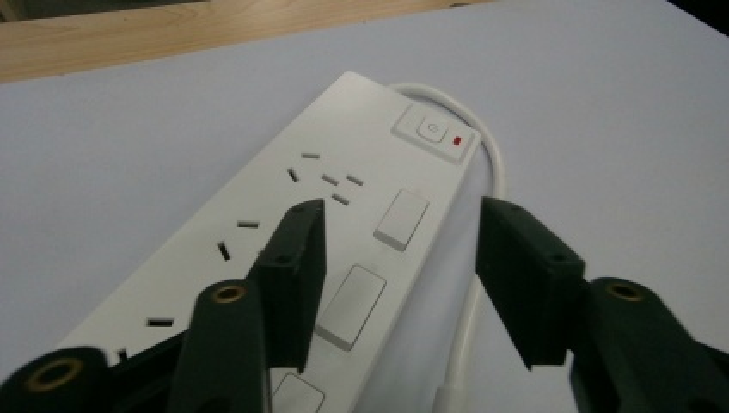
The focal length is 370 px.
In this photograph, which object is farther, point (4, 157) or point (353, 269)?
point (4, 157)

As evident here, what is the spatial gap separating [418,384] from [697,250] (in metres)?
0.19

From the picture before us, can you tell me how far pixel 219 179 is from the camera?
183 millimetres

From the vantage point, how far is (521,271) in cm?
7.9

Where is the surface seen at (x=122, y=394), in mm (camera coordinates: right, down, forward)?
(-40, 31, 61)

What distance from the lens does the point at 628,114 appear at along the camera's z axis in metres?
0.28

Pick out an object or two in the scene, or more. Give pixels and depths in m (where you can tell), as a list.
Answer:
- small red indicator (458, 138): 0.192 m
- cord (465, 336)
- strip (265, 191): 0.154 m

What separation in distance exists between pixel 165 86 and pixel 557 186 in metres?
0.24

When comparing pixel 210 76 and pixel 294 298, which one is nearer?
pixel 294 298

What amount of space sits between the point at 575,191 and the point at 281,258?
206 mm

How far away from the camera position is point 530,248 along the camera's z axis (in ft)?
0.25

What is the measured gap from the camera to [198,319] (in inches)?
2.43

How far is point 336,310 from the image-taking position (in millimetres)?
130

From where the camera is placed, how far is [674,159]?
0.26 metres

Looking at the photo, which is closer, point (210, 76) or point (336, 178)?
point (336, 178)

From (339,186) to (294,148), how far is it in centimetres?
2.9

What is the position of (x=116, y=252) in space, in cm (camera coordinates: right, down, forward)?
(-10.3, 1.9, 15.4)

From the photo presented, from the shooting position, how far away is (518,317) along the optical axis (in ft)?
0.27
